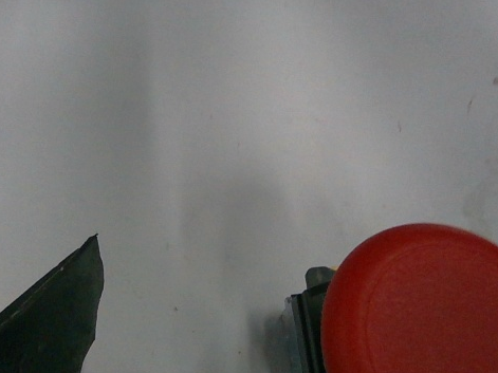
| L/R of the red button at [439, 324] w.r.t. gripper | Right. |
